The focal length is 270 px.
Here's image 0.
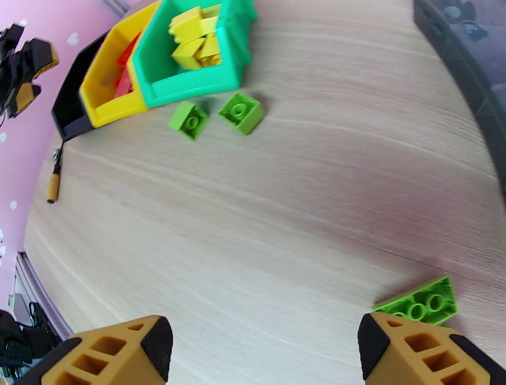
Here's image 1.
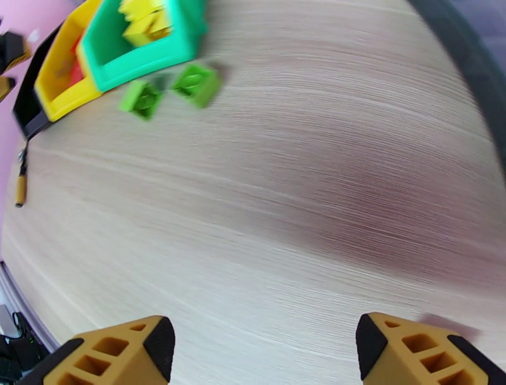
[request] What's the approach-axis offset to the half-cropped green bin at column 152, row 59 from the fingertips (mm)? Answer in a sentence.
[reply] The half-cropped green bin at column 152, row 59 is 182 millimetres ahead.
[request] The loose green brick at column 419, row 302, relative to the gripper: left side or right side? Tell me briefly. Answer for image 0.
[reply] Right, judging by the image.
